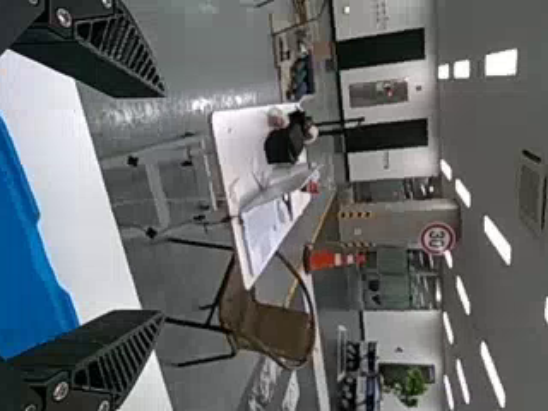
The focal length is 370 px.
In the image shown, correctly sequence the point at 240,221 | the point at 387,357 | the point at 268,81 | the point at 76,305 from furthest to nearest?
the point at 387,357 > the point at 268,81 > the point at 240,221 > the point at 76,305

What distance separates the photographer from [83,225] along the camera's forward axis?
1.798 ft

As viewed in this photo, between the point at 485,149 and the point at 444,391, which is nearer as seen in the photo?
the point at 485,149

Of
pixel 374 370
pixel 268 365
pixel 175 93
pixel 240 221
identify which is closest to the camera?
pixel 240 221

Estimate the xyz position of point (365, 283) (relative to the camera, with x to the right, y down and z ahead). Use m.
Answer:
(2.759, 2.338, 10.941)

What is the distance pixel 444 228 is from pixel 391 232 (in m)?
3.544

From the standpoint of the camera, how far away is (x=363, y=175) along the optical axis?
10.252 m

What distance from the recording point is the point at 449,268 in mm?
9124

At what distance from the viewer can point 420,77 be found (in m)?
8.846

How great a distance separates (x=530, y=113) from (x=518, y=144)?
50.2 centimetres

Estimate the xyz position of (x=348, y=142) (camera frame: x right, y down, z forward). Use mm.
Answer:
(2045, -1708, 9988)

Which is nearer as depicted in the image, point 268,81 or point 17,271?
point 17,271

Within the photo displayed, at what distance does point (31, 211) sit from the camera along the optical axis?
388mm

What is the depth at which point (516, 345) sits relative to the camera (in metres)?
4.610

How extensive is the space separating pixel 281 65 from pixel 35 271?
442.9cm

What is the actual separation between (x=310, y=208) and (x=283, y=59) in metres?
2.432

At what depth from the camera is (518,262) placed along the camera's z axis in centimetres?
438.3

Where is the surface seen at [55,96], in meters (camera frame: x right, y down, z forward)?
(-0.292, -0.147, 0.517)

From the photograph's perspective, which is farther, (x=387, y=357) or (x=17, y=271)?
(x=387, y=357)

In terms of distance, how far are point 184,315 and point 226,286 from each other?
23.82 inches

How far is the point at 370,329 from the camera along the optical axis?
10187 millimetres

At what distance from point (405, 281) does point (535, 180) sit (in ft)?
24.677

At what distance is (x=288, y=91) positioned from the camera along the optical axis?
464.7cm
